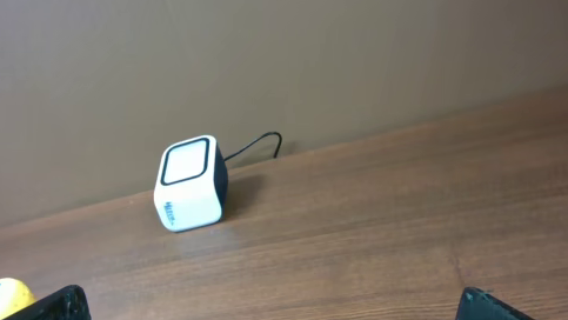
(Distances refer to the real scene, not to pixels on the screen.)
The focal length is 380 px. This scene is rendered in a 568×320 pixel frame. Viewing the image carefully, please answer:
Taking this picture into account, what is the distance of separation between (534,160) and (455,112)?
0.192 metres

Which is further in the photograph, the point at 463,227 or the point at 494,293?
the point at 463,227

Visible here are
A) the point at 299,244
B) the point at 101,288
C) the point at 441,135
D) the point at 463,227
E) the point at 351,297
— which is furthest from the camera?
the point at 441,135

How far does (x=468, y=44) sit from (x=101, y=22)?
1.815 ft

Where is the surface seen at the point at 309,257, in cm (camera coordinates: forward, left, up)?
(39.6, -2.7, -10.1)

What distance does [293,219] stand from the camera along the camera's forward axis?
1.530 ft

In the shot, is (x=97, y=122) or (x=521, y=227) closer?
(x=521, y=227)

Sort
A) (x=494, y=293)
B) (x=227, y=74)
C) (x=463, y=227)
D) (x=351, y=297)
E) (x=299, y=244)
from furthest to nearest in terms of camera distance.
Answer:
(x=227, y=74), (x=299, y=244), (x=463, y=227), (x=351, y=297), (x=494, y=293)

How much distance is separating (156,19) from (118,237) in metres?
0.335

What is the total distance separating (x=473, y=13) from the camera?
543 millimetres

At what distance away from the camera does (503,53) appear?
22.22 inches

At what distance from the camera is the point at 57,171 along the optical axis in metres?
0.707

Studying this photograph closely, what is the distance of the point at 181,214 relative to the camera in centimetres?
51.0

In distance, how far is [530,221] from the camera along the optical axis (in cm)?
34.9

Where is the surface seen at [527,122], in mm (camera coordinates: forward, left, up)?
(504, -317, 48)

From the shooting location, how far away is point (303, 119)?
2.075 ft

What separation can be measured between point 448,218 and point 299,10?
35.5cm

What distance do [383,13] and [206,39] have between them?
10.45 inches

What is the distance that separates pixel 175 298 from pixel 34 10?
50.0cm

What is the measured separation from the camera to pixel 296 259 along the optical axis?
39.9cm

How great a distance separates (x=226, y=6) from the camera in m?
0.561

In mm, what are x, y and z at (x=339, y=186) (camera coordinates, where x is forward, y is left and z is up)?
(503, -72, -35)

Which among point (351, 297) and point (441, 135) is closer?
point (351, 297)
